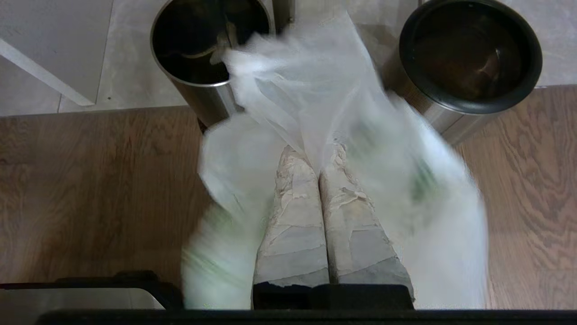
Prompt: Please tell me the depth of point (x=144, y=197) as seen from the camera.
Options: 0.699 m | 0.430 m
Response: 0.699 m

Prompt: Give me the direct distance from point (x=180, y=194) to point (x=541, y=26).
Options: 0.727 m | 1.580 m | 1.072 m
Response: 1.072 m

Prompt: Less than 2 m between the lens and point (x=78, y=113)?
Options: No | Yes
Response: Yes

